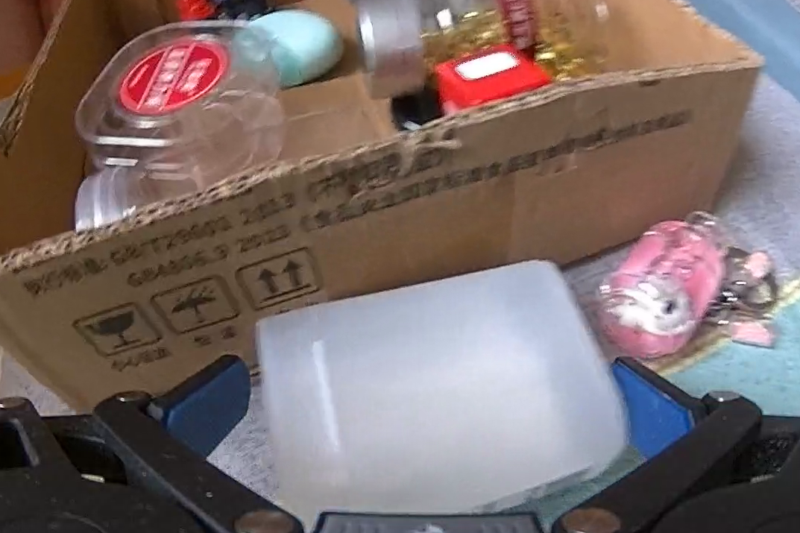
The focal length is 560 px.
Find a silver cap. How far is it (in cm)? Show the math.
Location: (386, 20)
Edge pixels: (362, 49), (422, 43)
Apparent size = √((422 − 362)² + (49 − 43)²) = 60 px
True size ≈ 2.1 cm
Distance from the camera = focal length × true size ÷ apparent size = 560 × 2.1 ÷ 60 = 19.6 cm
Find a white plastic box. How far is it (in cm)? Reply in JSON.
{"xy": [464, 393], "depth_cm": 12.5}
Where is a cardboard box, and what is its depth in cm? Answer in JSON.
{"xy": [564, 171], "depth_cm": 15.2}
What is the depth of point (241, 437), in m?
0.157
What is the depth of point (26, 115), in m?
0.160
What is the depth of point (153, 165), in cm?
17.1
